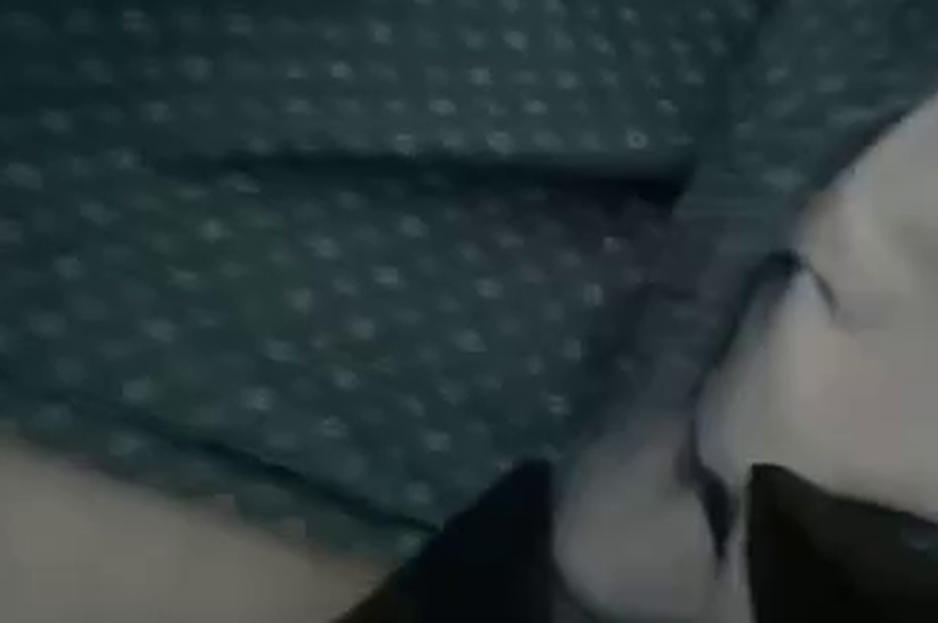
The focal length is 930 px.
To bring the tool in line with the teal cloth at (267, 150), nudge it left.
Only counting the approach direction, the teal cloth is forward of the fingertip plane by two inches.
